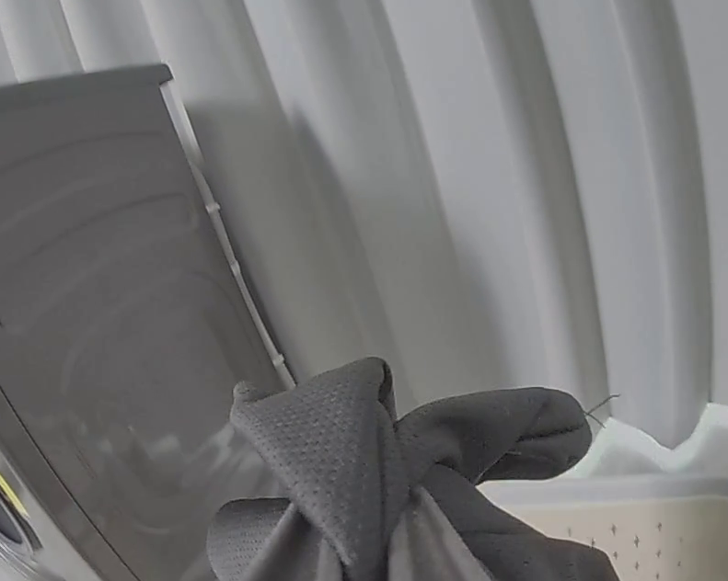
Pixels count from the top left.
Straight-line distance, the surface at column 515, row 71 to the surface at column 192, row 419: 23.7 inches.
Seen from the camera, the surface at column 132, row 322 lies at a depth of 19.4 inches.
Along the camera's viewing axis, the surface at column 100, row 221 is 18.4 inches out.
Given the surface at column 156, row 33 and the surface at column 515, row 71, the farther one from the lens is the surface at column 156, row 33.
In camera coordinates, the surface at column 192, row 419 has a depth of 21.8 inches.
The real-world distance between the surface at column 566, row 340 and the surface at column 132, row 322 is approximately 24.1 inches.
